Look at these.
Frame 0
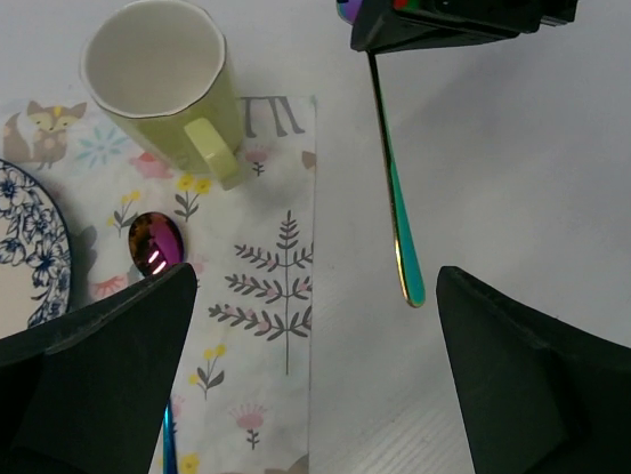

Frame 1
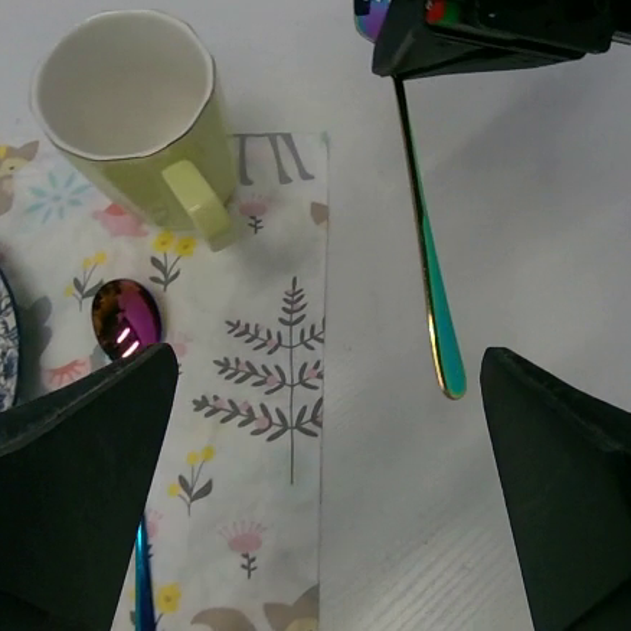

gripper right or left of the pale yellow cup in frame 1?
Right.
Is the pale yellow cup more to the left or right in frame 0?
Left.
